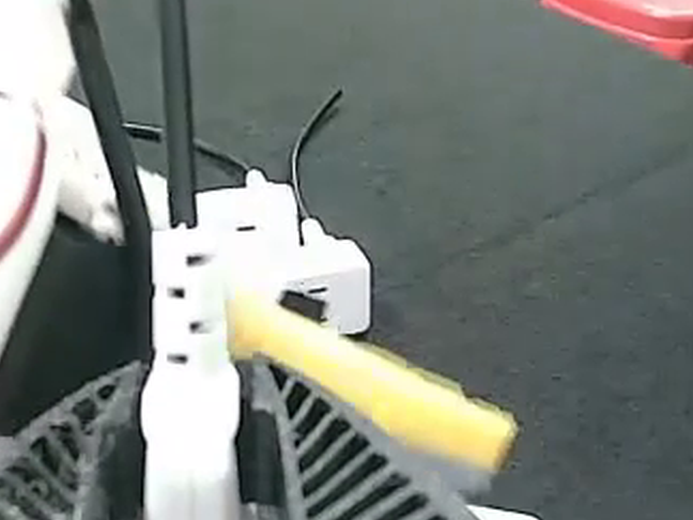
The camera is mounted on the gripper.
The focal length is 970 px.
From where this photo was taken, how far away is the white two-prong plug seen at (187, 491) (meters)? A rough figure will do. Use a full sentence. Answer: Seen from the camera, the white two-prong plug seen at (187, 491) lies at a depth of 0.12m.
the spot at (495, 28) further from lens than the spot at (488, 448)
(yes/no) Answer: Yes.
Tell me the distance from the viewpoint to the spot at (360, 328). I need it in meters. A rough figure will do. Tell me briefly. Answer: The spot at (360, 328) appears at a camera distance of 0.34m.
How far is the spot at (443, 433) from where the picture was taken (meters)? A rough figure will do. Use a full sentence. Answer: The distance between the lens and the spot at (443, 433) is 0.16m.
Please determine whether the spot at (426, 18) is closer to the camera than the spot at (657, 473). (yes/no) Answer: No.
